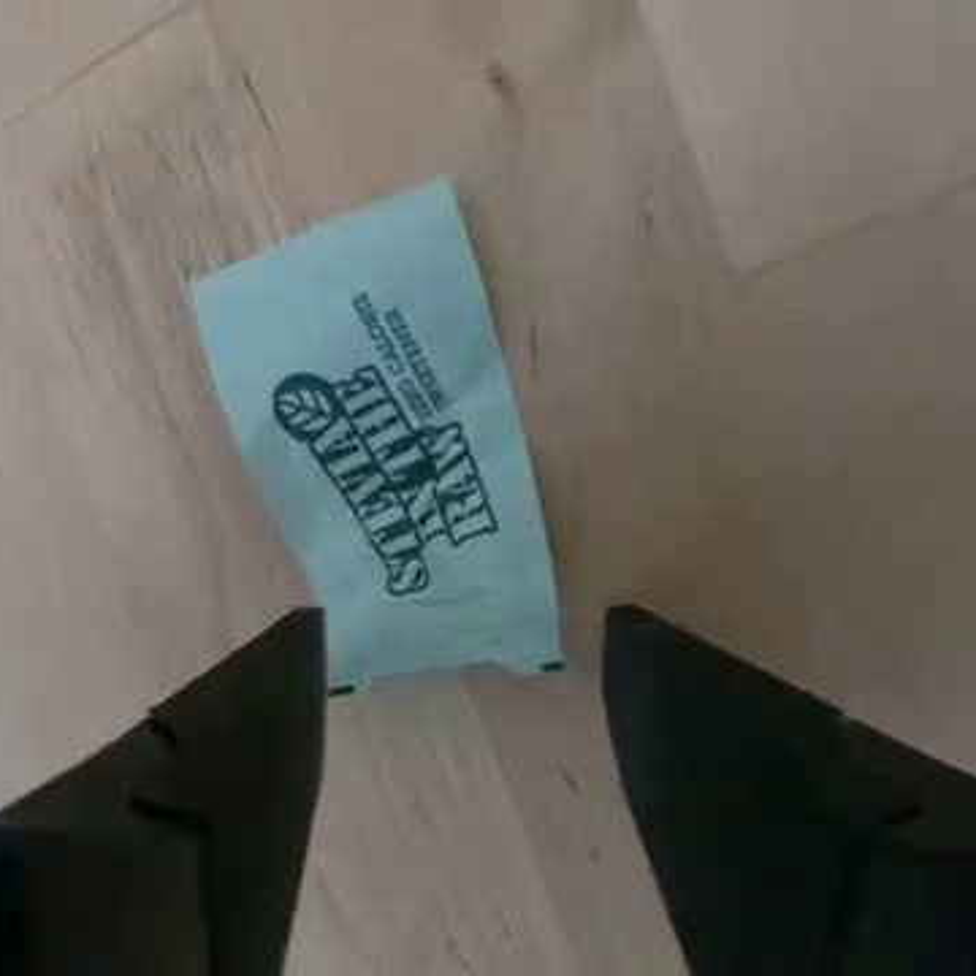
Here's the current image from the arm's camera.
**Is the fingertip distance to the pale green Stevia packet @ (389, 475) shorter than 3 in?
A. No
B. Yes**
B. Yes

